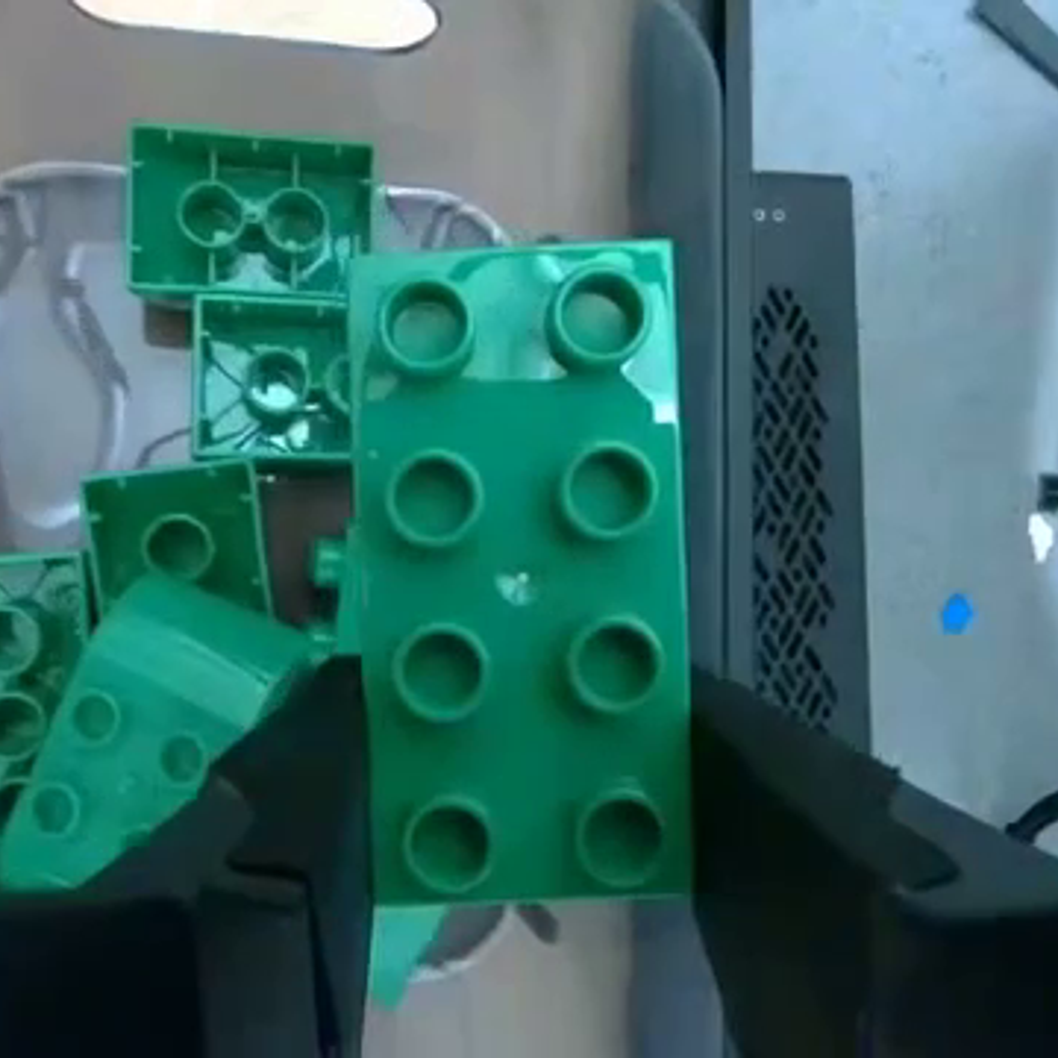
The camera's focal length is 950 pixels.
Stitching this image onto the right end of a panorama, would the green brick at (271, 365) sit nearer the stitch line than the far edge?
Answer:
Yes
To tow the green brick at (271, 365) further from the centre of the photo, which side of it should the rope be tied to, right or left?
Answer:
Left
